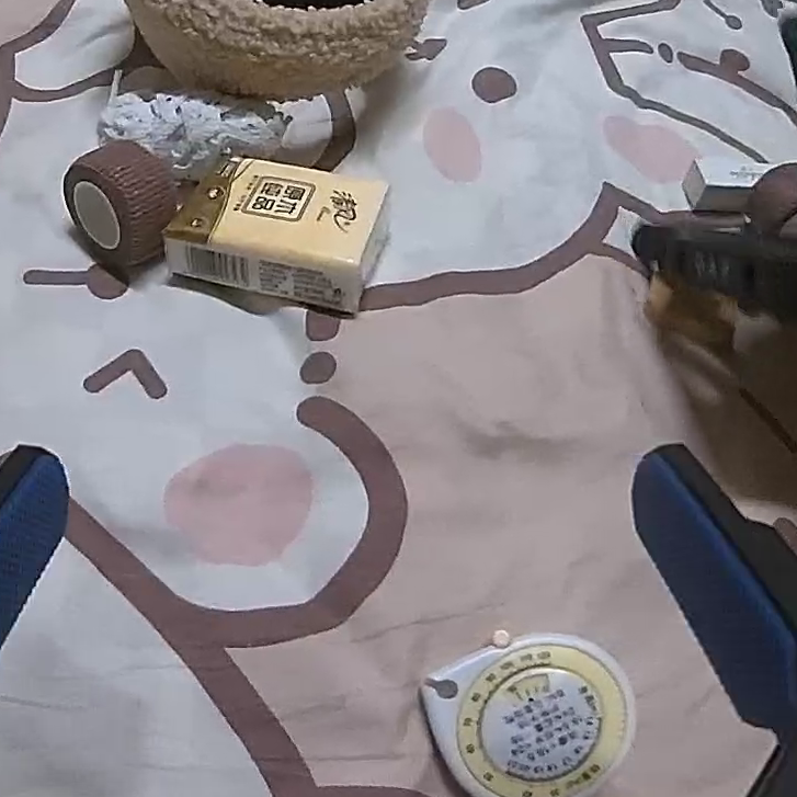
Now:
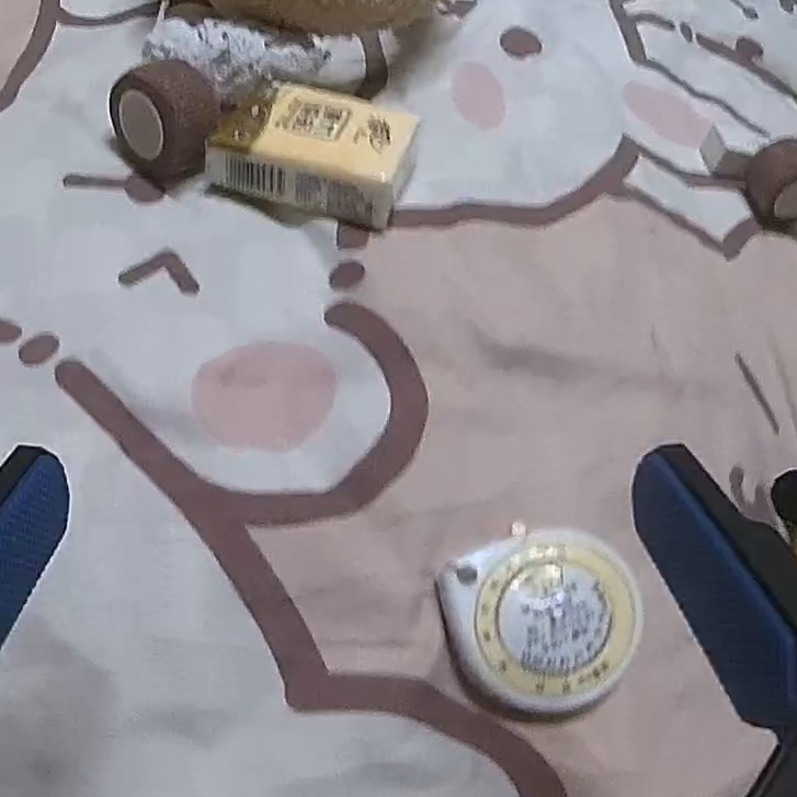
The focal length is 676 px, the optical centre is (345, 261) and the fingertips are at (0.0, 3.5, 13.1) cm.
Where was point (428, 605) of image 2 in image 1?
[414, 718]
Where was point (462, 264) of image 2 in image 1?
[439, 344]
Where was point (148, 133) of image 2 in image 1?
[104, 224]
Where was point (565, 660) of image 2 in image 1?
[552, 766]
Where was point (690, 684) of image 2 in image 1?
[694, 769]
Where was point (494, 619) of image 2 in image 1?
[477, 732]
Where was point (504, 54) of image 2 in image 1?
[477, 98]
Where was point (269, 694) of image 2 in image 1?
out of view
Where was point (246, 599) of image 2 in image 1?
[231, 720]
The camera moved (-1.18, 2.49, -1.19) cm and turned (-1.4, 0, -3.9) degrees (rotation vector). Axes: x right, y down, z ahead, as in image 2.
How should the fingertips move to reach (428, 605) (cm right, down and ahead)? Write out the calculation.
Same point in image 1: (414, 718)
Lens distortion: too large to triangulate
Estimated depth ≈ 16.2 cm
Right of the camera ≈ 2.2 cm
Down from the camera ≈ 9.1 cm
Offset = (right, down, depth) - fingertips = (2.2, 9.1, 16.2) - (0.0, 3.5, 13.1) = (2.2, 5.6, 3.1) cm
Between the fingers? no
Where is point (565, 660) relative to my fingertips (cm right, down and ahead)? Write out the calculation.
Same point in image 1: (552, 766)
Lens distortion: too large to triangulate
Estimated depth ≈ 14.2 cm
Right of the camera ≈ 5.5 cm
Down from the camera ≈ 10.0 cm
Offset = (right, down, depth) - fingertips = (5.5, 10.0, 14.2) - (0.0, 3.5, 13.1) = (5.5, 6.5, 1.1) cm
Between the fingers? no
